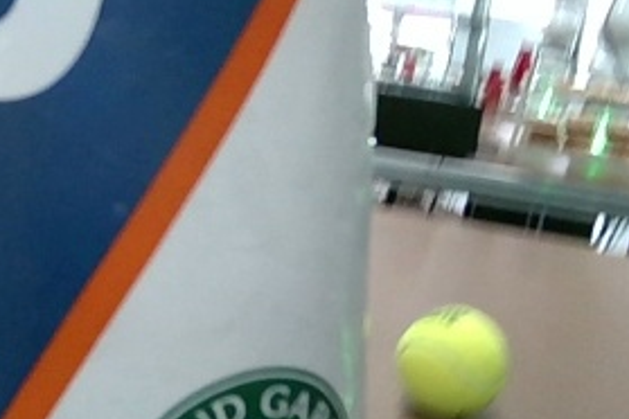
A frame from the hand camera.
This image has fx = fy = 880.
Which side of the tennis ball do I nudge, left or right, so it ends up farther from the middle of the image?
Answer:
left
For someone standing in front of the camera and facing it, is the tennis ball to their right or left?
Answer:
left
